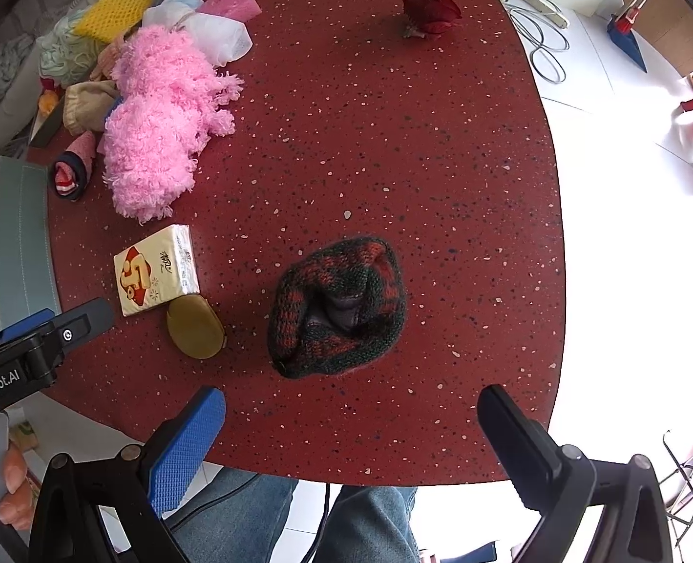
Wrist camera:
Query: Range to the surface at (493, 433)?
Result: 0.088 meters.
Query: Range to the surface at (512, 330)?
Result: 0.190 meters.
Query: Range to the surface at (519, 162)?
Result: 0.186 meters.
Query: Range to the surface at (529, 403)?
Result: 0.187 meters.
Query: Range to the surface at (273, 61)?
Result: 0.212 meters.
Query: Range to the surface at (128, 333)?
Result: 0.242 meters.
